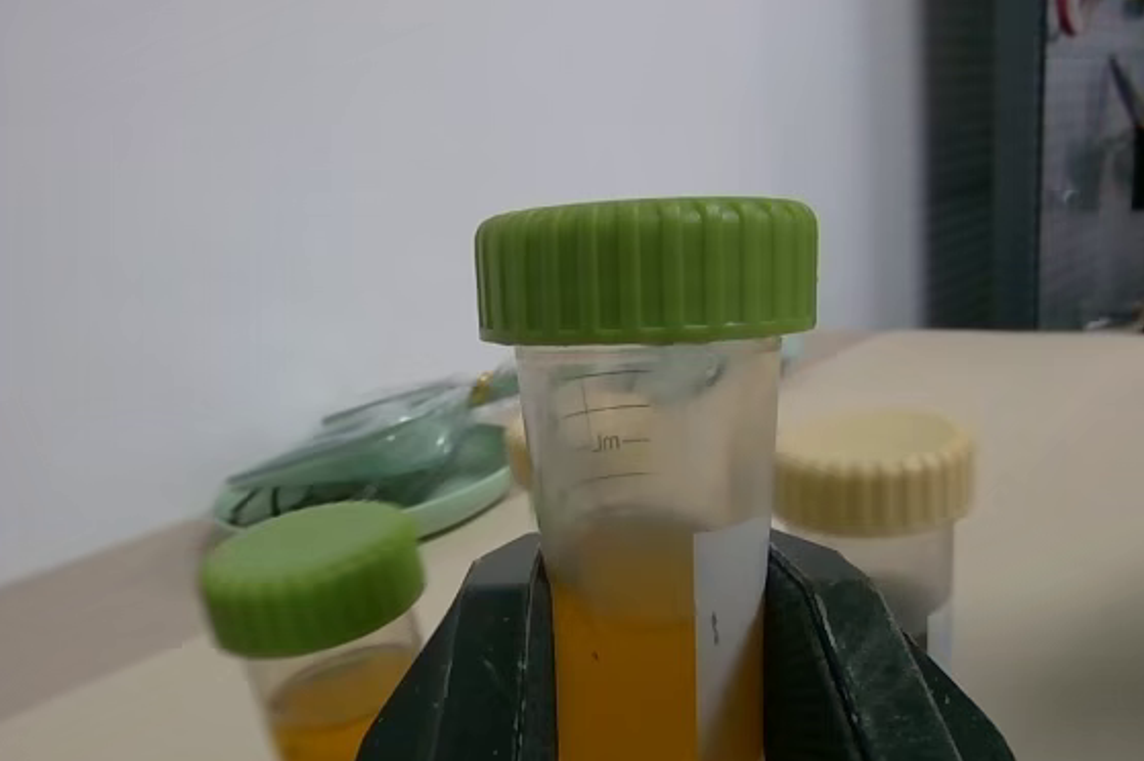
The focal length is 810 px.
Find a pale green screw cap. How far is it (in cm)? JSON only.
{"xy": [318, 577], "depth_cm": 11.9}
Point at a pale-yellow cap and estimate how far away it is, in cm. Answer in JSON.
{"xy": [887, 473], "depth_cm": 12.8}
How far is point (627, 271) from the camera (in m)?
0.068
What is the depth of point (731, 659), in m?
0.080
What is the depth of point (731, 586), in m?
0.078
